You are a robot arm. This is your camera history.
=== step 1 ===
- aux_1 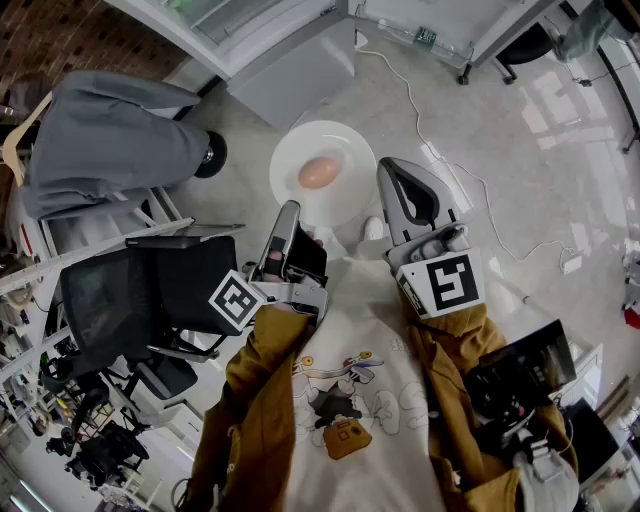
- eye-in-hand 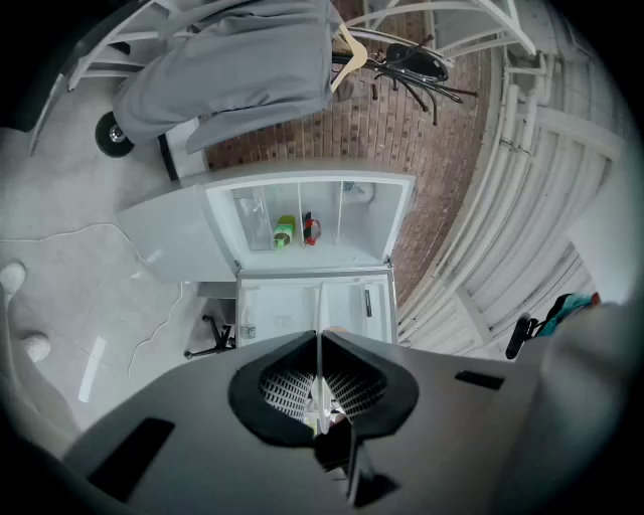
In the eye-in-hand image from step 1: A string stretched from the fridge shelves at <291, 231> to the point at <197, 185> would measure 520mm.
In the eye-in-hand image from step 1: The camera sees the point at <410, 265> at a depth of 1627mm.
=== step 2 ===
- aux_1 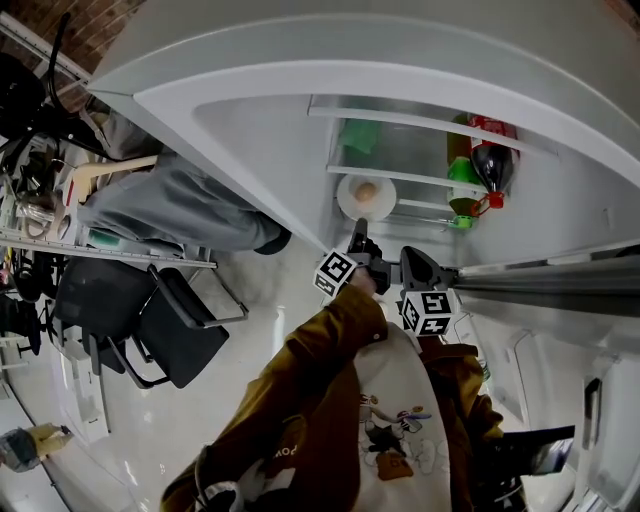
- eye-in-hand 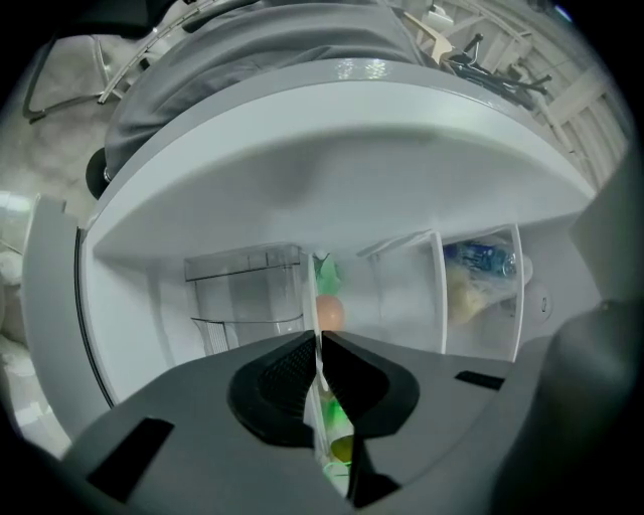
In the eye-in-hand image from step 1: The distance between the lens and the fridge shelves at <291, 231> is 859mm.
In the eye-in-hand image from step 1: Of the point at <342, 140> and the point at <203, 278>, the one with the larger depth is the point at <342, 140>.
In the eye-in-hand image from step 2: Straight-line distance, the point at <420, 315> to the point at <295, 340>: 498mm.
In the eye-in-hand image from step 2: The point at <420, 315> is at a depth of 424mm.
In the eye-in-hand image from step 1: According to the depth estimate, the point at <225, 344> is 1194mm from the camera.
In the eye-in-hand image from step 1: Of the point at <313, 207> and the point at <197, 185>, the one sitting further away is the point at <313, 207>.
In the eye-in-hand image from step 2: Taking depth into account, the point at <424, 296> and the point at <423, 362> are 479mm apart.
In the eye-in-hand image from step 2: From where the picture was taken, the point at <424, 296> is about 425mm away.
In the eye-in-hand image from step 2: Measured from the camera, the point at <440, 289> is 156mm away.
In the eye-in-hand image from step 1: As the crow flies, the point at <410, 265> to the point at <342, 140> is 1475mm.
